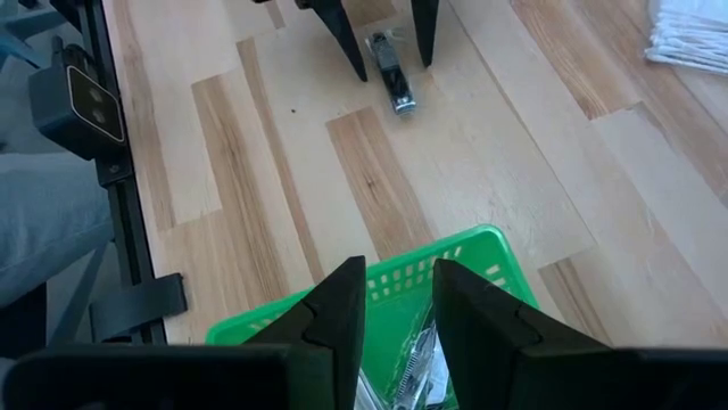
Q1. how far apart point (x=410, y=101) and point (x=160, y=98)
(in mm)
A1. About 194 millimeters apart.

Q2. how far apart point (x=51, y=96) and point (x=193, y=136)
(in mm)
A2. About 83 millimeters apart.

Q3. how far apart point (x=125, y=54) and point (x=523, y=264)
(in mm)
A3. About 348 millimeters apart.

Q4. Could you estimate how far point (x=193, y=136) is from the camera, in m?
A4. About 0.275 meters.

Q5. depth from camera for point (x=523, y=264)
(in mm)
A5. Close to 233 millimeters.

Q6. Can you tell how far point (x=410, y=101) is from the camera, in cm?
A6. Approximately 26.3 centimeters.

